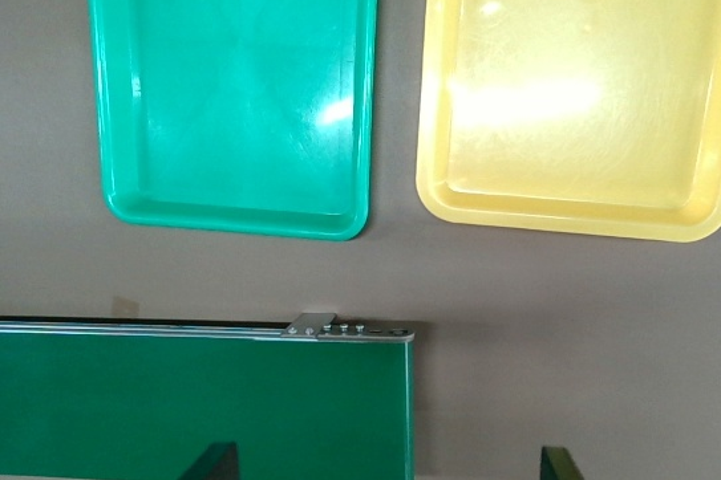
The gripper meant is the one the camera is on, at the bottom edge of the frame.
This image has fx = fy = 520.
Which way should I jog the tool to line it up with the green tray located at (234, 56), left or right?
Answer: left
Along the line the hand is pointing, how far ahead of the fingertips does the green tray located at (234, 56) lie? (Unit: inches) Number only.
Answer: 12.8
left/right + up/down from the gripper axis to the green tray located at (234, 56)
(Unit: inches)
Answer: left: 6.4; up: 8.6
